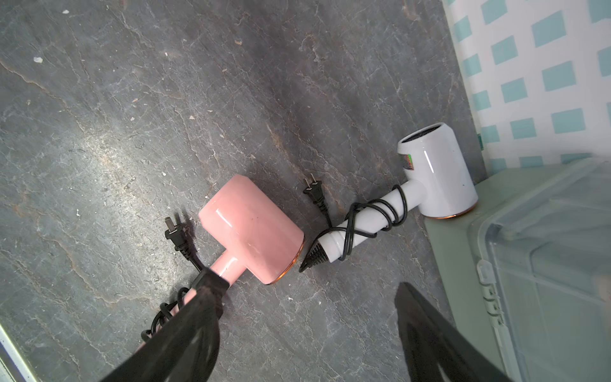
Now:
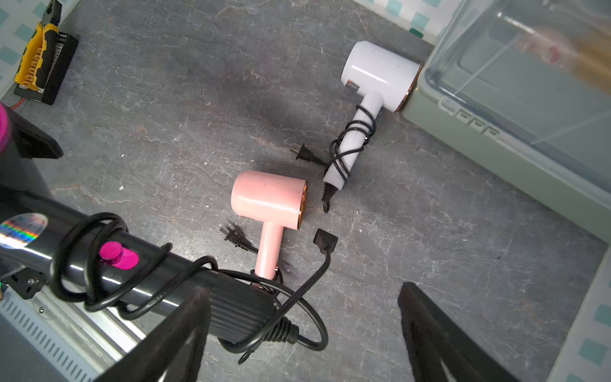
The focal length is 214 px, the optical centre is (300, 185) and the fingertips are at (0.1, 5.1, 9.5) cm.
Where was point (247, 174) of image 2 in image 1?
[242, 186]
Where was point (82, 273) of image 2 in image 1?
out of view
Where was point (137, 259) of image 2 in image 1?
out of view
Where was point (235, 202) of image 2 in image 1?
[210, 214]
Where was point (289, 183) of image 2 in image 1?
[285, 229]
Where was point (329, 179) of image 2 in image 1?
[327, 246]
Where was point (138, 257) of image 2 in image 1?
out of view
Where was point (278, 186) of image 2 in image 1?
[271, 229]
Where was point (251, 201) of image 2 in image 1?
[230, 226]
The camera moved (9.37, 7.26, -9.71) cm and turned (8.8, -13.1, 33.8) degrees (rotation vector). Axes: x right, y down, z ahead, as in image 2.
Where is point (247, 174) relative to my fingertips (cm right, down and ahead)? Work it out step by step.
In image 1: (242, 186)
Lens distortion: small
With the camera's turn undone = (242, 186) rotated by (-8.8, 13.1, -33.8) degrees = (309, 235)
Disparity in x = 309 - 247 = 62 px
Pixels from centre = 309 - 300 = 9 px
Depth = (focal length * move right - pixels from centre * move ahead) / disparity = (214 * 9.37 - 9 * (-9.71)) / 62 = (2005.18 - (-87.39)) / 62 = 2092.57 / 62 = 33.8 cm
Right of the camera ≈ -8.4 cm
Down from the camera ≈ -1.5 cm
From the fingertips = (right, down, depth) - fingertips = (-8.4, -1.5, 33.8) - (0.1, 5.1, 9.5) = (-8.5, -6.6, 24.3) cm
Would the fingertips close on that exact spot? no
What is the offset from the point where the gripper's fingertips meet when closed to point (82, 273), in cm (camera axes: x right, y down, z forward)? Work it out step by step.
In image 1: out of view, so can't triangulate
Depth by eye ≈ 14.1 cm
Right of the camera ≈ -14.4 cm
Down from the camera ≈ 5.5 cm
From the fingertips = (right, down, depth) - fingertips = (-14.4, 5.5, 14.1) - (0.1, 5.1, 9.5) = (-14.5, 0.4, 4.6) cm
Would the fingertips close on that exact spot? no
